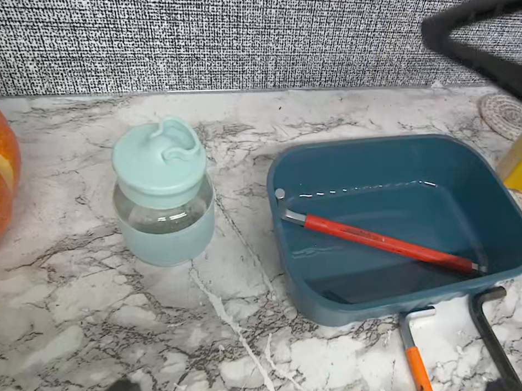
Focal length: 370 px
**Question:** Give me the width of the pale teal lid seen at <159, 155>, please.
**Answer:** ~6.2 cm

